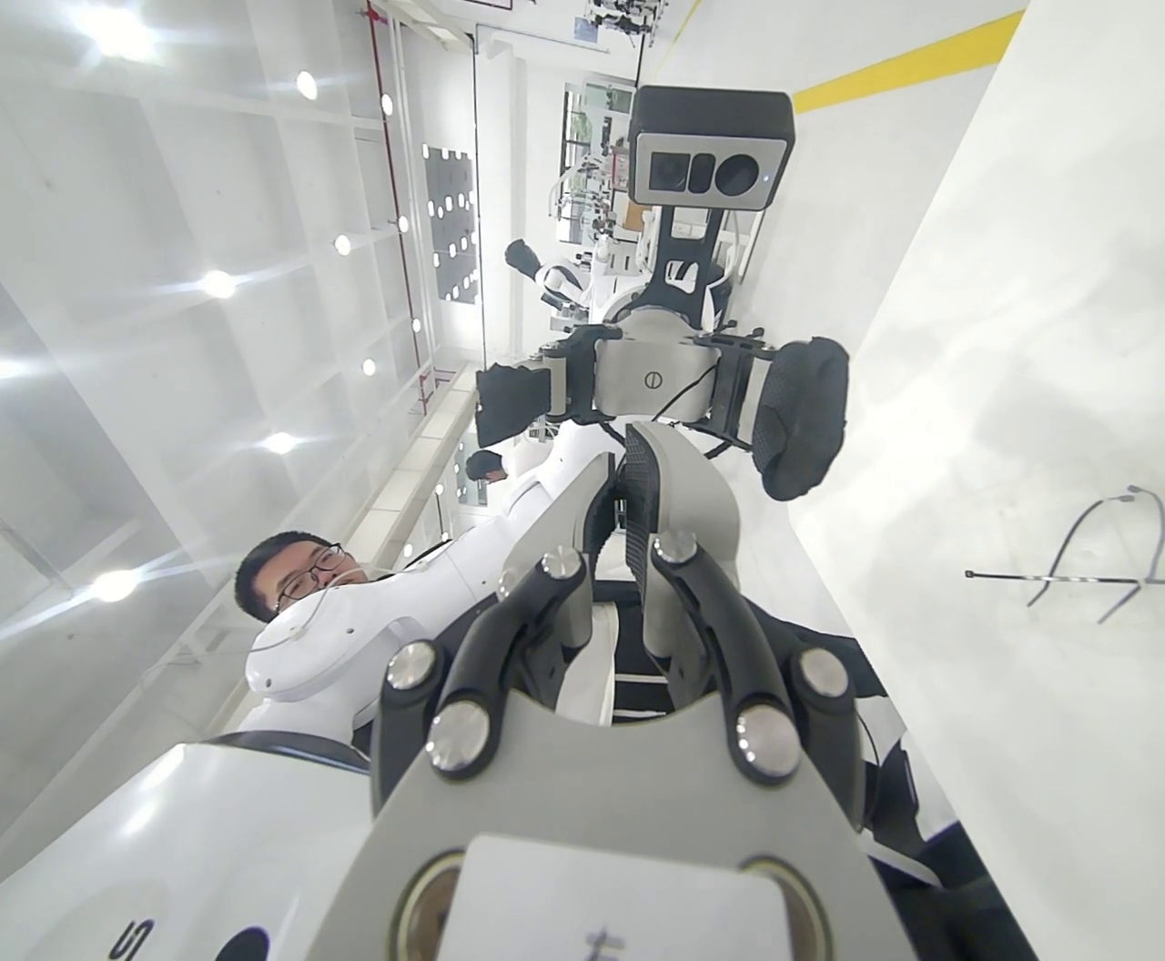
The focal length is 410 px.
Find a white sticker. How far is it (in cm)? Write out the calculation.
Location: (528, 899)
Edges: (454, 898), (782, 898)
Size in pixels = 782 - 454 = 328 px
Real size: about 3.7 cm
Depth = focal length * real size / size in pixels = 410 * 3.7 / 328 = 4.6 cm
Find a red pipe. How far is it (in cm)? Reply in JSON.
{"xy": [378, 65], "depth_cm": 523.3}
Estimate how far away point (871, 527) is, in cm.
42.8
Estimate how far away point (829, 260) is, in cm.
170.1
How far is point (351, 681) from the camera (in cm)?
40.4
